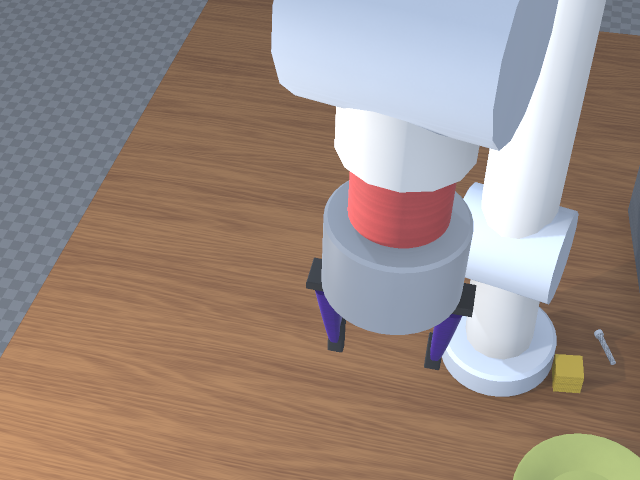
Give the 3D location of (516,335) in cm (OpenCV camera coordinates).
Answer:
(19.7, 9.5, 96.9)

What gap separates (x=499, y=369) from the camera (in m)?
0.987

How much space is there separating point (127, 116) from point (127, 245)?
1270 millimetres

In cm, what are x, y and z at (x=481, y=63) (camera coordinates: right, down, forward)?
(6.2, -6.8, 37.2)

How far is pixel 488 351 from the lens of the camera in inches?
39.03

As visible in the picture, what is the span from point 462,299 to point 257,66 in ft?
3.069

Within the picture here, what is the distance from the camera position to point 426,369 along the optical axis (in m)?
1.033

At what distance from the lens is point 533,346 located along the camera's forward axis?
1004mm

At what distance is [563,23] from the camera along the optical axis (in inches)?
29.26

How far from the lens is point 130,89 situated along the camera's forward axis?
2459 millimetres

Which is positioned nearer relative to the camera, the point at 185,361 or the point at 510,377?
the point at 510,377

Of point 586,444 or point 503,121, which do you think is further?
point 586,444

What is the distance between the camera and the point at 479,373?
986 millimetres

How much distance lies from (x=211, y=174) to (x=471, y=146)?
33.03 inches

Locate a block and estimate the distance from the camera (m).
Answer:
(567, 373), 0.988 m

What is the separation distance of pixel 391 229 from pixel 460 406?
564 mm

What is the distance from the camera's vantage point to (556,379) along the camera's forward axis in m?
0.991

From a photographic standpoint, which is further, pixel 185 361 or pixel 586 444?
pixel 185 361
